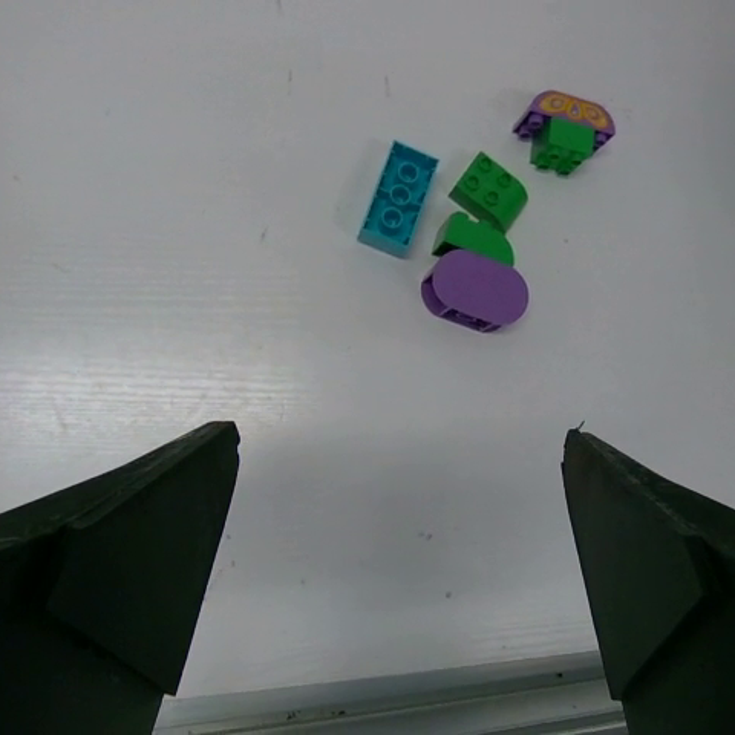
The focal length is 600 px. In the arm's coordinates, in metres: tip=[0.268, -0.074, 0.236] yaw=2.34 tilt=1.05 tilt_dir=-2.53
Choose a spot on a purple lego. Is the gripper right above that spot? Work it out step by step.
Purple lego: pixel (470, 290)
Going straight down, the gripper lands at: (315, 453)
Gap right in the image ~ 0.087 m
Gap up in the image ~ 0.098 m
Image right, in the arm's axes = (cos(yaw), sin(yaw)) = (cos(2.34), sin(2.34)) = (-0.696, 0.718)
Image up, in the arm's axes = (-sin(yaw), cos(yaw)) = (-0.718, -0.696)
Move = gap right * image right + gap up * image up = 0.087 * (-0.696, 0.718) + 0.098 * (-0.718, -0.696) = (-0.131, -0.006) m
New position = tip + move = (0.268, -0.074) + (-0.131, -0.006) = (0.137, -0.080) m
Length of the move = sqrt((-0.131)**2 + (-0.006)**2) = 0.131 m
Lined up (within 0.02 m)? 0.131 >= 0.02, so no
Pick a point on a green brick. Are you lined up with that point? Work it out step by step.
Green brick: pixel (463, 233)
Going straight down, the gripper lands at: (315, 453)
Gap right in the image ~ 0.082 m
Gap up in the image ~ 0.134 m
Image right, in the arm's axes = (cos(yaw), sin(yaw)) = (cos(2.34), sin(2.34)) = (-0.696, 0.718)
Image up, in the arm's axes = (-sin(yaw), cos(yaw)) = (-0.718, -0.696)
Move = gap right * image right + gap up * image up = 0.082 * (-0.696, 0.718) + 0.134 * (-0.718, -0.696) = (-0.153, -0.034) m
New position = tip + move = (0.268, -0.074) + (-0.153, -0.034) = (0.115, -0.108) m
Length of the move = sqrt((-0.153)**2 + (-0.034)**2) = 0.157 m
Lined up (within 0.02 m)? 0.157 >= 0.02, so no
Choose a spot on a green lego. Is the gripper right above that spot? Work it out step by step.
Green lego: pixel (487, 192)
Going straight down, the gripper lands at: (315, 453)
Gap right in the image ~ 0.101 m
Gap up in the image ~ 0.166 m
Image right, in the arm's axes = (cos(yaw), sin(yaw)) = (cos(2.34), sin(2.34)) = (-0.696, 0.718)
Image up, in the arm's axes = (-sin(yaw), cos(yaw)) = (-0.718, -0.696)
Move = gap right * image right + gap up * image up = 0.101 * (-0.696, 0.718) + 0.166 * (-0.718, -0.696) = (-0.189, -0.043) m
New position = tip + move = (0.268, -0.074) + (-0.189, -0.043) = (0.079, -0.117) m
Length of the move = sqrt((-0.189)**2 + (-0.043)**2) = 0.194 m
Lined up (within 0.02 m)? 0.194 >= 0.02, so no
